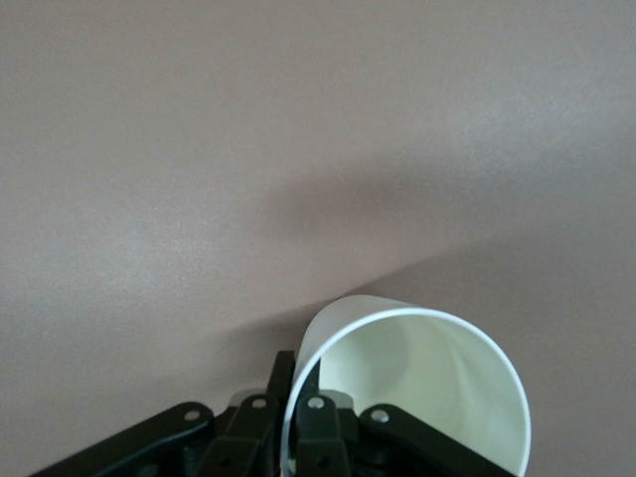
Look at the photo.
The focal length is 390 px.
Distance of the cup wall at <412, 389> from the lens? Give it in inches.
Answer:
Around 8 inches
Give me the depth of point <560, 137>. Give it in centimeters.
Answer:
Around 20 centimeters
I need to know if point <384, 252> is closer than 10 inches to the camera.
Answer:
Yes
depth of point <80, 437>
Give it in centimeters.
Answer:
Around 20 centimeters
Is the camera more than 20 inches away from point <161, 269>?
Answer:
No
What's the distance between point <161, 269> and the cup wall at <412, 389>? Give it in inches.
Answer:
Around 6 inches
